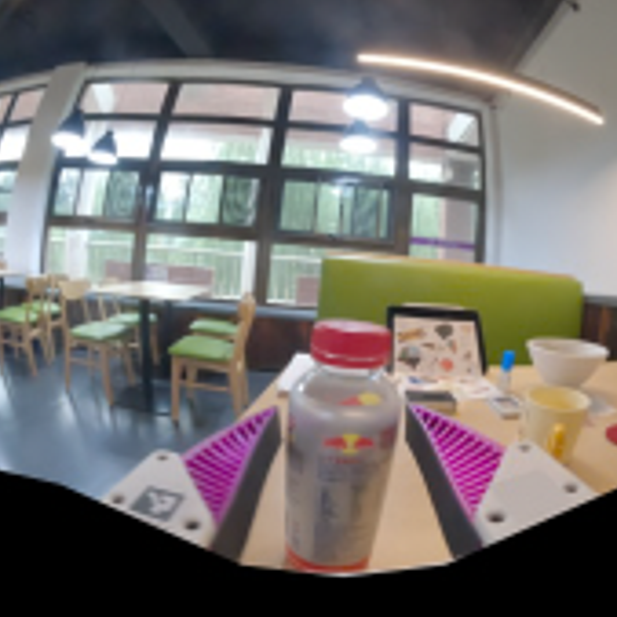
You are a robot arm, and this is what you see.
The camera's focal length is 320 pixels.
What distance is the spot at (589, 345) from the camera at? 0.518 meters
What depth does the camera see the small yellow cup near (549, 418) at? 0.260 meters
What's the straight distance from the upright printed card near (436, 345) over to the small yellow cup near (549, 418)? 0.491 meters
